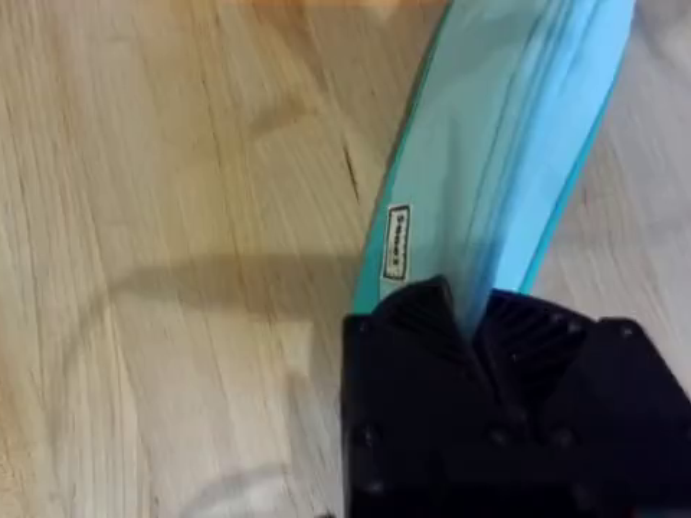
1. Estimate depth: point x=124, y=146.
28.3 centimeters
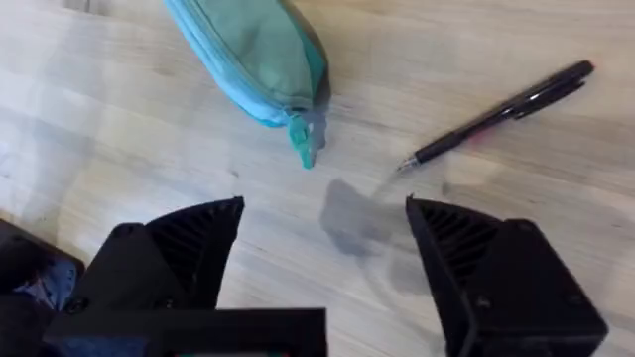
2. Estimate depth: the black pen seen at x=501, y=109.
26.0 centimeters
